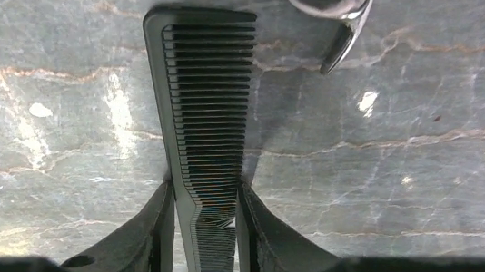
(1) What is the distance between the camera and the scissors? In mm, please.
Solution: 84 mm
(2) How far are the fingers' ends from the long narrow black plastic comb? In mm, please.
Solution: 70 mm
(3) Determine the left-right offset of the scissors from the fingertips. In mm, please.
Solution: right by 34 mm
